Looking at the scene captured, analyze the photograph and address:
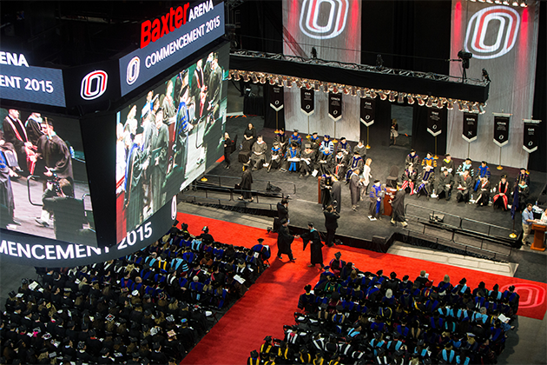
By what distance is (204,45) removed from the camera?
68.4 ft

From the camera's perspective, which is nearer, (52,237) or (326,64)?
(52,237)

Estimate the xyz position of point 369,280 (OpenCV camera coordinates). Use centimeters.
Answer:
(287, 292, 2234)

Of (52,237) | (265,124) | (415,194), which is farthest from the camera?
(265,124)

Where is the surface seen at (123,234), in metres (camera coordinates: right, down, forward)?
(-3.87, 1.34, 19.33)

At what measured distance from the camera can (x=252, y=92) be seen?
128 feet

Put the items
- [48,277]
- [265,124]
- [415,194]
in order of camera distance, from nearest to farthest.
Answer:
1. [48,277]
2. [415,194]
3. [265,124]

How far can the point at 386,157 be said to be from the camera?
3203 centimetres

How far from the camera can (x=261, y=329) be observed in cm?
2216

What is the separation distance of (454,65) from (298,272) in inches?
458

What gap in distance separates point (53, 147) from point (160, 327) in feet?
20.6

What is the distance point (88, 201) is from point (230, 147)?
14133mm

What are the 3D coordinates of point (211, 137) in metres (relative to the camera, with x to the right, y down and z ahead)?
(-1.86, -1.34, 22.41)

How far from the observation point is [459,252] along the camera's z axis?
25547 millimetres

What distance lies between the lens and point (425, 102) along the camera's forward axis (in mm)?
29578

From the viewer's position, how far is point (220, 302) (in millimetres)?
22922

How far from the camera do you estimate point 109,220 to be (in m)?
18.7

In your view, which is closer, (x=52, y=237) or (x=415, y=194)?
(x=52, y=237)

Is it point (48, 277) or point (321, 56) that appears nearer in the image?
point (48, 277)

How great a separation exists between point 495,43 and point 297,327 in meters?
15.3

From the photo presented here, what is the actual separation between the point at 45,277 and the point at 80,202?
636cm

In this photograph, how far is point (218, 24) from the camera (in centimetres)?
2142

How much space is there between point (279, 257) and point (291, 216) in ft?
9.11
